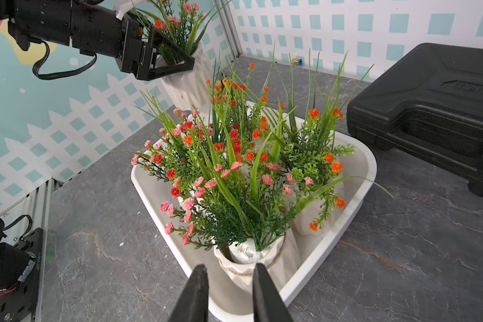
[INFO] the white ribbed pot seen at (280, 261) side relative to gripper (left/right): right
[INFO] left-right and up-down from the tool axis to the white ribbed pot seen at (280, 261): right: 4.8 centimetres, down: 10.4 centimetres
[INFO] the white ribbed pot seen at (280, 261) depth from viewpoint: 22.7 centimetres
